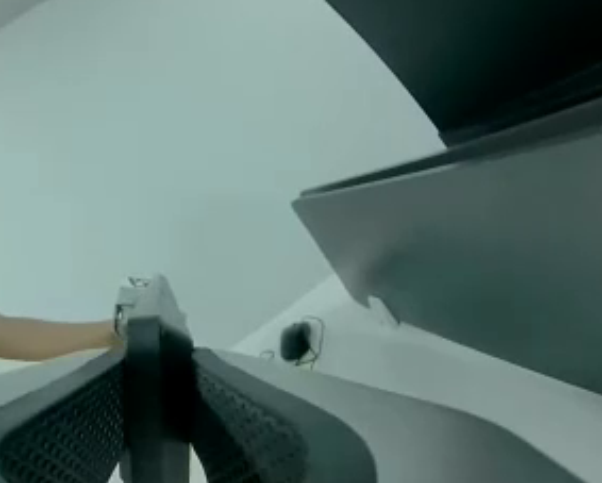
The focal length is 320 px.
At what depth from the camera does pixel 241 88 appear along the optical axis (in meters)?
1.380

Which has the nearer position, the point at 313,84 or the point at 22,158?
the point at 22,158

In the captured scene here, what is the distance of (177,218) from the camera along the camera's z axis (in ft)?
4.179

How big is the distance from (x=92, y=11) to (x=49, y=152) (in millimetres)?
793

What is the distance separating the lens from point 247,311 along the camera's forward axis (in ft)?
4.567

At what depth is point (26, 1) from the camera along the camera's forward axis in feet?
3.241

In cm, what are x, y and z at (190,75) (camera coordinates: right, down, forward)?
(-46.4, -76.1, 128.8)

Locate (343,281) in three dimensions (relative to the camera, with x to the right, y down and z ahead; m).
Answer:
(0.080, 0.075, 0.640)

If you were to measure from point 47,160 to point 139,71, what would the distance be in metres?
0.601

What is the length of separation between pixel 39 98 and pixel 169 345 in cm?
158.4

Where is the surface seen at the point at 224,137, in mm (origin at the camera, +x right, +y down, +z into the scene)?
(-318, -457, 1346)

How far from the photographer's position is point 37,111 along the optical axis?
1.018 metres

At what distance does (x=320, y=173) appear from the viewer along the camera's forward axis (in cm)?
152.2

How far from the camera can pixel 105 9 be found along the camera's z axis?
112.9cm

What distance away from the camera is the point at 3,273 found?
0.992 metres

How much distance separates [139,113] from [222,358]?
141.1 centimetres

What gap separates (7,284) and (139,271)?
61.5cm

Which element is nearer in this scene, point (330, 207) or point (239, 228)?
point (330, 207)

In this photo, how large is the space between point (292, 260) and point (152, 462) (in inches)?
54.02

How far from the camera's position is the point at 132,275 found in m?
1.213
